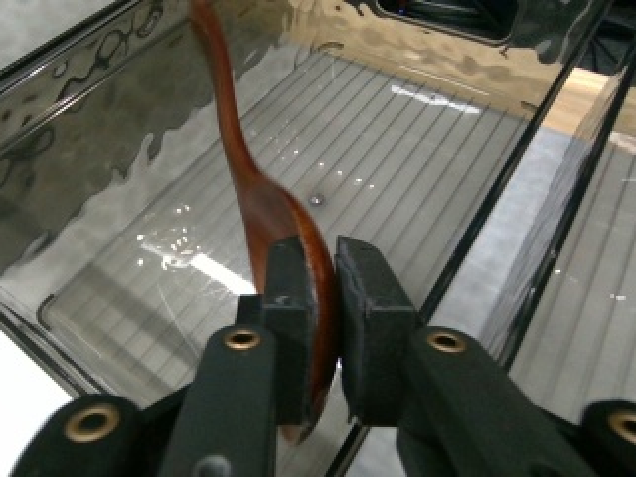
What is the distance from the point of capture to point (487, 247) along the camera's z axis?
0.684ft

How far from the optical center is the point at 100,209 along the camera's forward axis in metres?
0.21

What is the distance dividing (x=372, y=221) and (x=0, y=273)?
18.2 centimetres

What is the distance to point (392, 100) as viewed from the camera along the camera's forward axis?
26.9 centimetres

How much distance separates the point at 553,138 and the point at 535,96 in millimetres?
29

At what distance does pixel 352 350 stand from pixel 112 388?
0.13 meters

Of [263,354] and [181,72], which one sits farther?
[181,72]

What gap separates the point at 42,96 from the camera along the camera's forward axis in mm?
173

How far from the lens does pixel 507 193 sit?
0.743 feet

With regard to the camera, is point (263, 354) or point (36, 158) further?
point (36, 158)

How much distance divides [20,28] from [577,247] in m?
0.37

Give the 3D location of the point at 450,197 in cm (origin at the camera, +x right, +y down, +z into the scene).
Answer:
(6.6, -2.1, 22.6)

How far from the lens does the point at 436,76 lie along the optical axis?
0.28 metres

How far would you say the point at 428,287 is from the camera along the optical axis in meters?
0.20

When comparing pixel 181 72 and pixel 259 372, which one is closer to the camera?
pixel 259 372

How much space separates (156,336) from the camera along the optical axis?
182 mm

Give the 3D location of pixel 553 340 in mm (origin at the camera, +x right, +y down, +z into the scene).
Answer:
(94, 41, 183)
